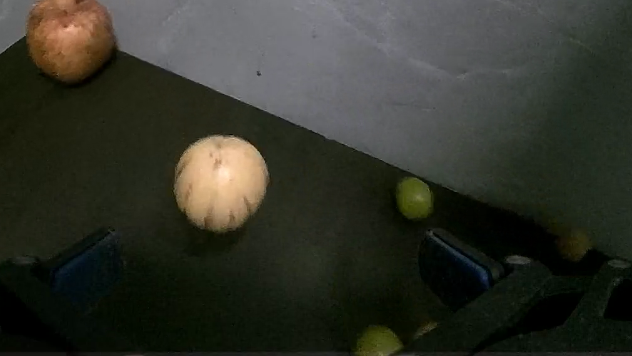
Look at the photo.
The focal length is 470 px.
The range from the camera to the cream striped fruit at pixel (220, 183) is 9.1 in.
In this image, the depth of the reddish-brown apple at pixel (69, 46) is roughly 11.0 in.
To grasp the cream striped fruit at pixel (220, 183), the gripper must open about 1.9 in.
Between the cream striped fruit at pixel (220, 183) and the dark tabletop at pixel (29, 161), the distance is 5.0 in.
